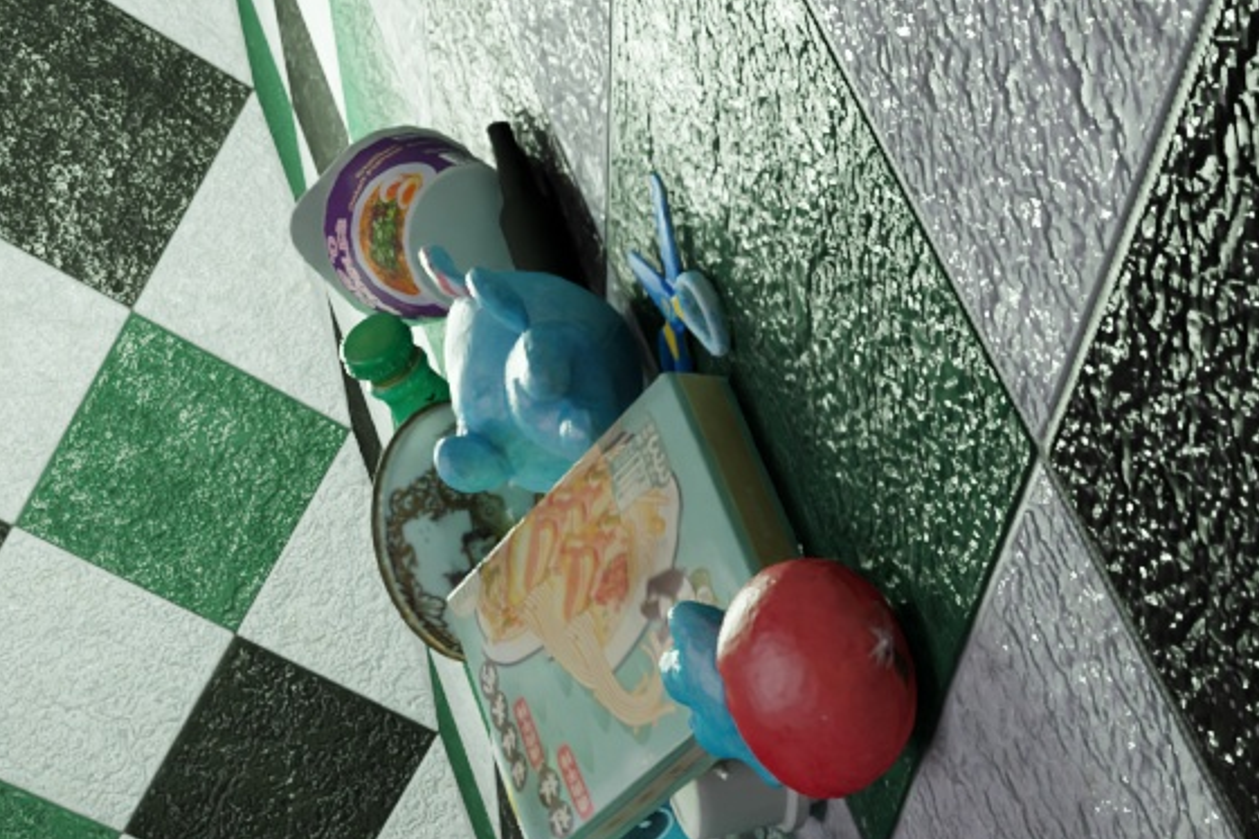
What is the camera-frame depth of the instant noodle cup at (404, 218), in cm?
121.1
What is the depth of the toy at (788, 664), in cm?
78.6
